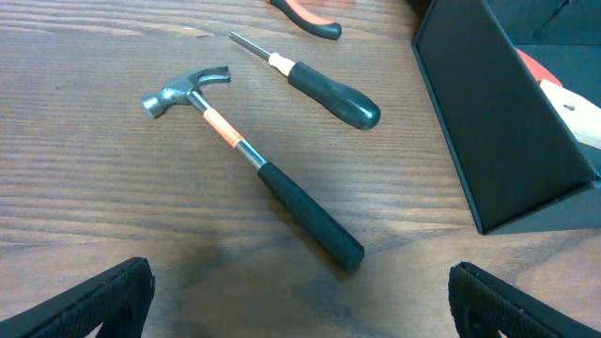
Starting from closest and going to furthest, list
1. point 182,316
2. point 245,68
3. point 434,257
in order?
point 182,316 → point 434,257 → point 245,68

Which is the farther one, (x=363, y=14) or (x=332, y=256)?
(x=363, y=14)

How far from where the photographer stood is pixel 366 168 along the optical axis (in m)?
0.211

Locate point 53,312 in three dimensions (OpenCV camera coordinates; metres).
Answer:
(-0.050, 0.029, 0.061)

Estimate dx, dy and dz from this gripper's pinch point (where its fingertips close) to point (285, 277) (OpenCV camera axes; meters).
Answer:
(-0.009, 0.027, 0.077)

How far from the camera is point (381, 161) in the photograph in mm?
214

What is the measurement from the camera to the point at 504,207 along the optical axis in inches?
6.80

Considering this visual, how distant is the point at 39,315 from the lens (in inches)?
2.34

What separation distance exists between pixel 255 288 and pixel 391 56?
21.9 cm

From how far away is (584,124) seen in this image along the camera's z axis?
21.5 centimetres

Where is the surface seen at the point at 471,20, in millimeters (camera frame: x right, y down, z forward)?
(107, -95, 192)

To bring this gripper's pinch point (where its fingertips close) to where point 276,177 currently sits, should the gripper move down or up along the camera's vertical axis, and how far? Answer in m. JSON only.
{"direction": "up", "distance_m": 0.029}

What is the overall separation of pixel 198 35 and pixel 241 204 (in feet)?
0.540

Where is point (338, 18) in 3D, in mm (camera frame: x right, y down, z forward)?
(34, -144, 288)

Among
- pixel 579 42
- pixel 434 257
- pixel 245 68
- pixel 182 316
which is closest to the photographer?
pixel 182 316

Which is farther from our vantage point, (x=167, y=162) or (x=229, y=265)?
(x=167, y=162)

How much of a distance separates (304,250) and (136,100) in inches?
6.46

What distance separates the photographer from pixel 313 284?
0.171 metres

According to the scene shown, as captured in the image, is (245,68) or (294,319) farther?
(245,68)

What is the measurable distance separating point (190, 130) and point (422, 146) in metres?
0.167

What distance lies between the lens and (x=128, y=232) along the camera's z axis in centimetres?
17.8

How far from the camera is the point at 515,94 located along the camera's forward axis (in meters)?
0.161

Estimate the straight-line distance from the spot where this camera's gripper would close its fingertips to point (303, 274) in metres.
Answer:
0.082

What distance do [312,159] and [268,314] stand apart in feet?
0.330

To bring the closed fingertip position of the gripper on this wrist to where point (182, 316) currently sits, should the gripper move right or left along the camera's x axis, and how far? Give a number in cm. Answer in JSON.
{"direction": "left", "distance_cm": 6.2}

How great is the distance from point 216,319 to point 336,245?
0.075 m

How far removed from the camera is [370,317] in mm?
165
